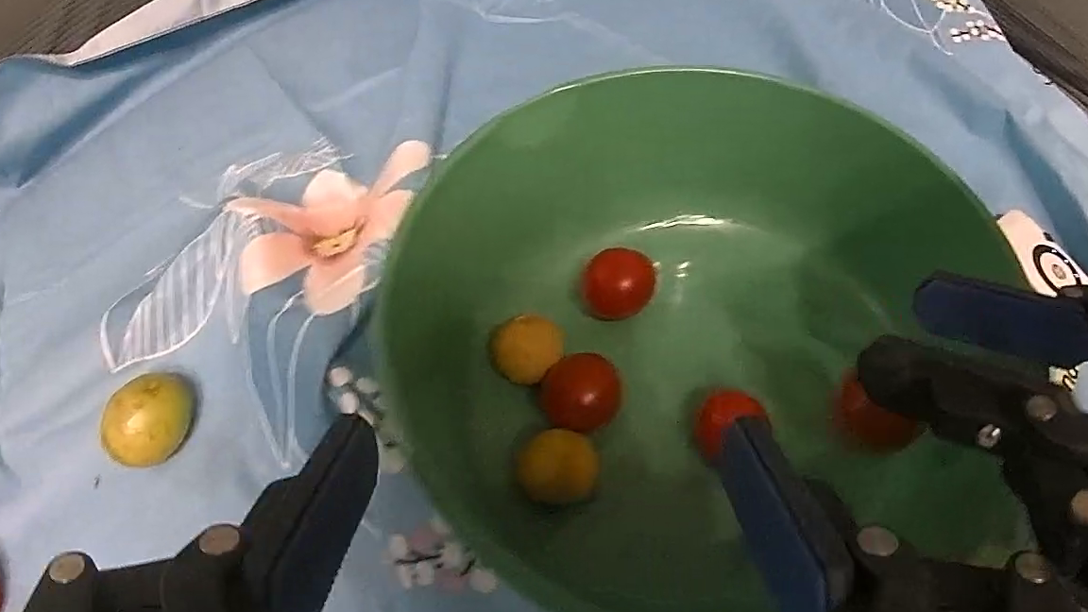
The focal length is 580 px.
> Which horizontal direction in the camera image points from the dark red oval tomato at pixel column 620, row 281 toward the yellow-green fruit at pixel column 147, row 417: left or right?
left
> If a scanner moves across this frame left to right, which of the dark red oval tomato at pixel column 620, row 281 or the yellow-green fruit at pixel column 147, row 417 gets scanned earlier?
the yellow-green fruit
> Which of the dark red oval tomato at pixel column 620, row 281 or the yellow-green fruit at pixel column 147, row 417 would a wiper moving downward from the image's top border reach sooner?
the dark red oval tomato
